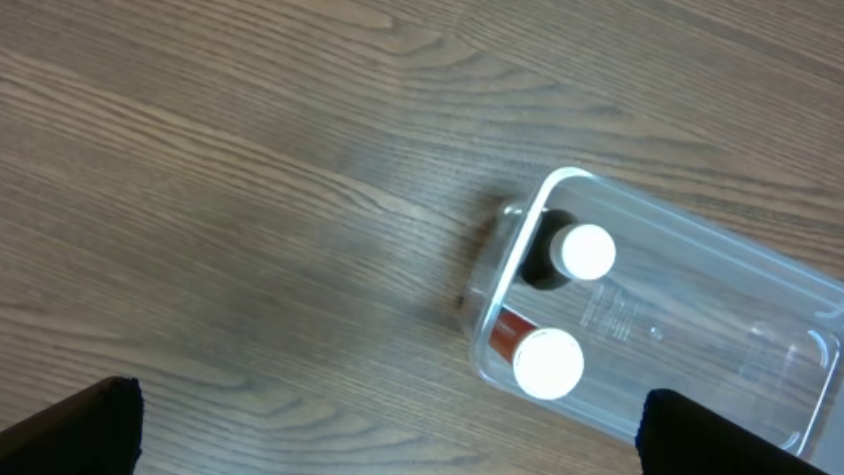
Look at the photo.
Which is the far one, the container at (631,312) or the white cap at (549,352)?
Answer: The container
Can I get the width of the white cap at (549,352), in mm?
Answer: Roughly 34 mm
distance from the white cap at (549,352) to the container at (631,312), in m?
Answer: Roughly 0.186 m
